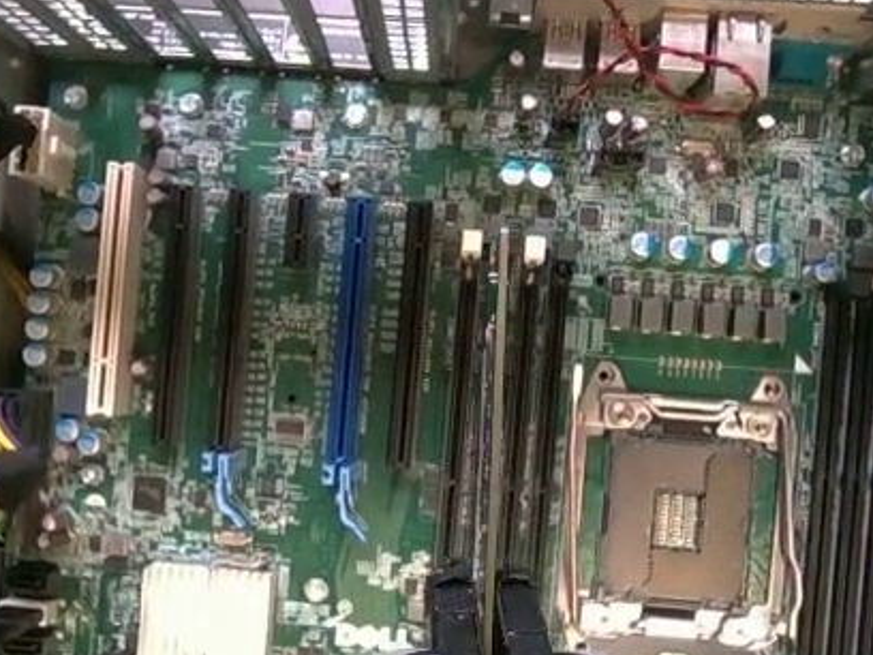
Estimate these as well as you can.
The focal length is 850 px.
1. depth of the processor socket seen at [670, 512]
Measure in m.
0.286 metres
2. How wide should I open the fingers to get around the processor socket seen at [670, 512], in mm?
78 millimetres
